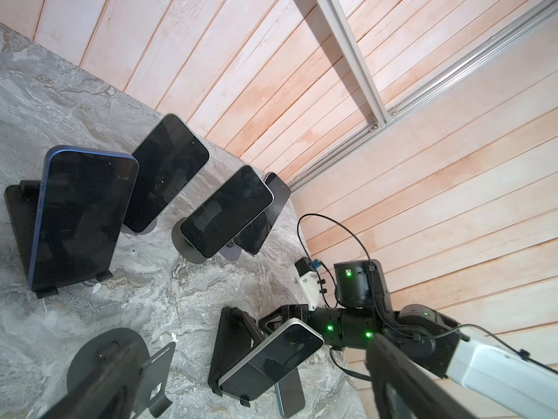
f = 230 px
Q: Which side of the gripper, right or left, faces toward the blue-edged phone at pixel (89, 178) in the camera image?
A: left
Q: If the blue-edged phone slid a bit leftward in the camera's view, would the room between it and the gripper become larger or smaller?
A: larger
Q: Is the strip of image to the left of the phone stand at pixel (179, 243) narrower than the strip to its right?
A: yes
